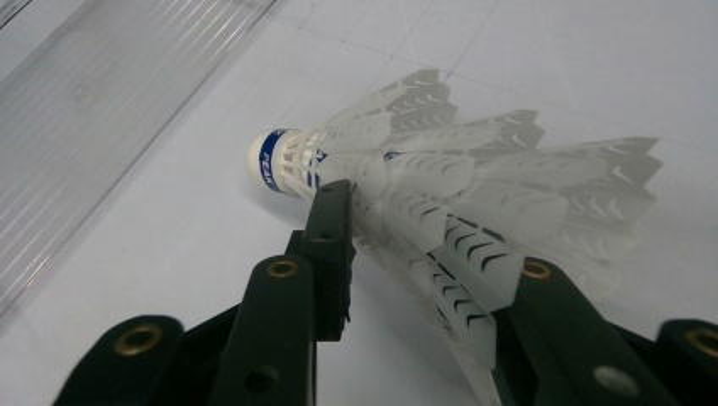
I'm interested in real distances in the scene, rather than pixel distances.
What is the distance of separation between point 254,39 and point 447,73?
0.111 metres

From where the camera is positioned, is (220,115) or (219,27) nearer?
(220,115)

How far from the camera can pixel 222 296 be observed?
145 millimetres

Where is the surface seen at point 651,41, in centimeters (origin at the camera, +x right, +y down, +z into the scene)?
(11.7, -6.5, 14.6)

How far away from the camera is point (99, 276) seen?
6.46 inches

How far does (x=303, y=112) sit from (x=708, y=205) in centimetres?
15.6

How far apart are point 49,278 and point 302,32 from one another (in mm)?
172

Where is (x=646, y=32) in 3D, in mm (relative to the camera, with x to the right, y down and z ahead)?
(116, -69, 148)

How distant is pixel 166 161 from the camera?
183mm

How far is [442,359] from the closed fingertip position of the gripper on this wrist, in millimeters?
48

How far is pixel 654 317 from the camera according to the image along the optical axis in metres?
0.109

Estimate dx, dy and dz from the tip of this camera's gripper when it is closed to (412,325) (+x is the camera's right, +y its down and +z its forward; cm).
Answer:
(0.9, 3.5, 1.2)

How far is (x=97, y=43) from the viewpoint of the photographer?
9.49 inches

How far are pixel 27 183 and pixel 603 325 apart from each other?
26.2 cm

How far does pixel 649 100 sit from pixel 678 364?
0.392 feet

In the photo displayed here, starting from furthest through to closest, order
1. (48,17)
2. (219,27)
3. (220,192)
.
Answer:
(48,17), (219,27), (220,192)

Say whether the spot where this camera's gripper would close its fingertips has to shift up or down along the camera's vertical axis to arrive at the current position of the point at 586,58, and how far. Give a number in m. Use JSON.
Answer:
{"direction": "up", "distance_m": 0.066}

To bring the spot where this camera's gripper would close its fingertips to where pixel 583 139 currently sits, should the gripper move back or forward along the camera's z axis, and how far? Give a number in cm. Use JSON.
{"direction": "forward", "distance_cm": 2.4}

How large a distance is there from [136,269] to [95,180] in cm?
6.2

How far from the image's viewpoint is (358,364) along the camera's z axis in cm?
12.3

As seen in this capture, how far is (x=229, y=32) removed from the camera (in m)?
0.211

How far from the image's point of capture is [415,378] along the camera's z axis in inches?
4.63

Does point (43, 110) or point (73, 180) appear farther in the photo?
point (43, 110)

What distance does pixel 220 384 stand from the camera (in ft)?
0.158

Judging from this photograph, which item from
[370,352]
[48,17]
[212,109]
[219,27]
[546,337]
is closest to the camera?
[546,337]

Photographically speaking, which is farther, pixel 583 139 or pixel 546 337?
pixel 583 139

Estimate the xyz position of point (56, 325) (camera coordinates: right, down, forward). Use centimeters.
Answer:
(-13.1, 5.4, 15.9)
